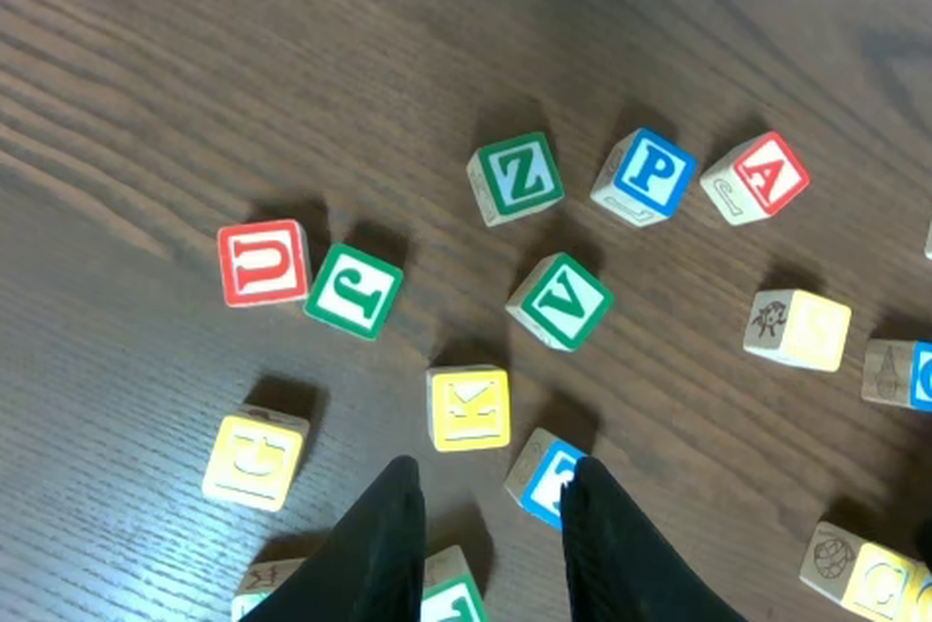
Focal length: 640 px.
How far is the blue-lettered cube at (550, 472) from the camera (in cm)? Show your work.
Actual span ≈ 3.2 cm
Endpoints: (527, 513), (567, 443)
Apparent span = √((567 − 527)² + (513 − 443)²) = 81 px
Distance = focal length × actual span ÷ apparent span = 640 × 3.2 ÷ 81 = 25.3 cm
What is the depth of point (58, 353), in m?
0.255
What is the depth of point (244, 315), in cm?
26.9
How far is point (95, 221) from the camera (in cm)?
26.1
